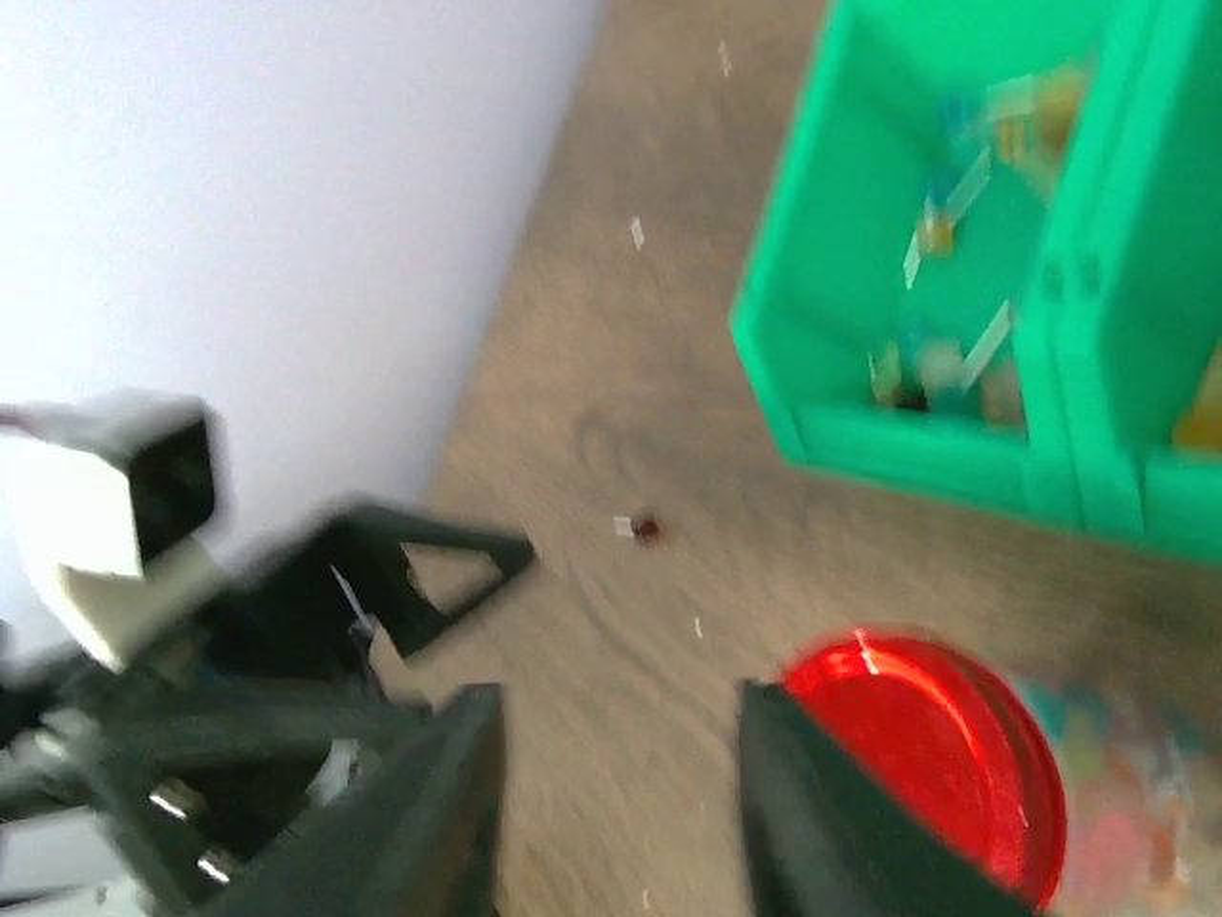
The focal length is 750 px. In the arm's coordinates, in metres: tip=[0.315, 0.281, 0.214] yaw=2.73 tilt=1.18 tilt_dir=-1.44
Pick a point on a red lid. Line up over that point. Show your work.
Red lid: pixel (936, 726)
Going straight down, the gripper lands at: (949, 764)
Gap right in the picture ≈ -0.001 m
Gap up in the picture ≈ 0.007 m
Picture right, in the arm's axes = (cos(yaw), sin(yaw)) = (cos(2.73), sin(2.73)) = (-0.916, 0.400)
Picture up, in the arm's axes = (-sin(yaw), cos(yaw)) = (-0.400, -0.916)
Move = gap right * picture right + gap up * picture up = -0.001 * (-0.916, 0.400) + 0.007 * (-0.400, -0.916) = (-0.002, -0.007) m
Goal = tip + move = (0.315, 0.281) + (-0.002, -0.007) = (0.313, 0.274) m
Distance to move = sqrt((-0.002)^2 + (-0.007)^2) = 0.007 m
Lined up before moving (within 0.02 m)? 0.007 < 0.02, so yes
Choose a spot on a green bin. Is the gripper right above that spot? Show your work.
Green bin: pixel (1142, 325)
Going straight down, the gripper lands at: (949, 764)
Gap right in the picture ≈ 0.043 m
Gap up in the picture ≈ 0.104 m
Picture right, in the arm's axes = (cos(yaw), sin(yaw)) = (cos(2.73), sin(2.73)) = (-0.916, 0.400)
Picture up, in the arm's axes = (-sin(yaw), cos(yaw)) = (-0.400, -0.916)
Move = gap right * picture right + gap up * picture up = 0.043 * (-0.916, 0.400) + 0.104 * (-0.400, -0.916) = (-0.081, -0.078) m
Goal = tip + move = (0.315, 0.281) + (-0.081, -0.078) = (0.234, 0.203) m
Distance to move = sqrt((-0.081)^2 + (-0.078)^2) = 0.112 m
Lined up (within 0.02 m)? 0.112 >= 0.02, so no
